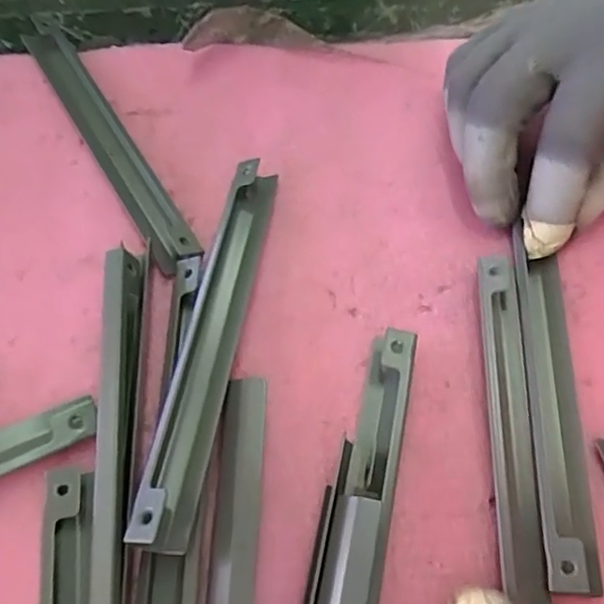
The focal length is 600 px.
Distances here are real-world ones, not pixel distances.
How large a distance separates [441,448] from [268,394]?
6.0cm

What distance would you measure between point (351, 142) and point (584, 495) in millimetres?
165

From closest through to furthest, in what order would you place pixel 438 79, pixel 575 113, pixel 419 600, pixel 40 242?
pixel 419 600, pixel 575 113, pixel 40 242, pixel 438 79

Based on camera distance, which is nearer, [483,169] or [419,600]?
[419,600]

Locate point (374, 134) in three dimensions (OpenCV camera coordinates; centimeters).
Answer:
(3.2, -7.4, 26.7)

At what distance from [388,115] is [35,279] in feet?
0.54

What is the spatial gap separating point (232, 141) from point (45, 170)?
7.8cm

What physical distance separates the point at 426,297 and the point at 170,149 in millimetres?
124

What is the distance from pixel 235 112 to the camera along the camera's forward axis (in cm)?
26.4

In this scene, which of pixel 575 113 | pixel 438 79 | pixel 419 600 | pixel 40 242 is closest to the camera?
pixel 419 600

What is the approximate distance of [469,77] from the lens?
228mm

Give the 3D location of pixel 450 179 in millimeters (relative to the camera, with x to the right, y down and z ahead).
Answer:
(63, -52, 253)

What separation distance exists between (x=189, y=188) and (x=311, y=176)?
5.1 centimetres

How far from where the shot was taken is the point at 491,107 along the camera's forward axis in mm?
211

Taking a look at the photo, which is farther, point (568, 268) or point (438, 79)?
point (438, 79)

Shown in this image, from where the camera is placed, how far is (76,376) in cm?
20.6

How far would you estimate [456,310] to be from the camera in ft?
0.73

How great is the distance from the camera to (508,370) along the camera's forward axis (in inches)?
8.61

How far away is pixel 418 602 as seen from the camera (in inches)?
6.98

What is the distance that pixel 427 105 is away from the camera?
0.897 ft

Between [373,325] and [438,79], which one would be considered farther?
[438,79]

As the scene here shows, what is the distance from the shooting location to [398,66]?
11.10 inches

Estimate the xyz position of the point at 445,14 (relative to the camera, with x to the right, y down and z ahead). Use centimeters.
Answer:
(7.4, -14.9, 31.1)
